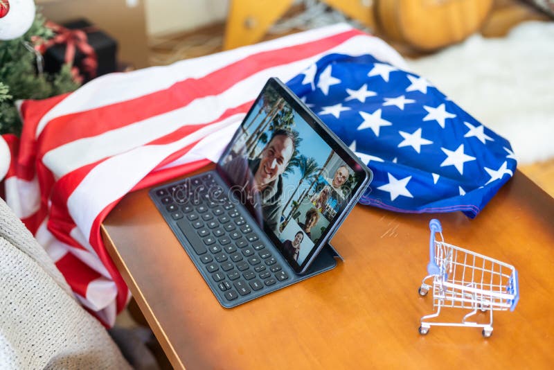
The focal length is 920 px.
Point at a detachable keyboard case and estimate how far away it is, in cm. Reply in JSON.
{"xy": [314, 269], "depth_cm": 117.4}
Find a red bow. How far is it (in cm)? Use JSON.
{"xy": [72, 48], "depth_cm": 184.2}
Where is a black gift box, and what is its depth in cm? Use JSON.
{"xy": [94, 41], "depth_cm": 188.3}
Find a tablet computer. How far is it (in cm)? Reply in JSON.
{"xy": [292, 174], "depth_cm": 121.5}
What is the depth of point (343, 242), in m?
1.22
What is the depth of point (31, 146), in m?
1.37
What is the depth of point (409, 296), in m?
1.15
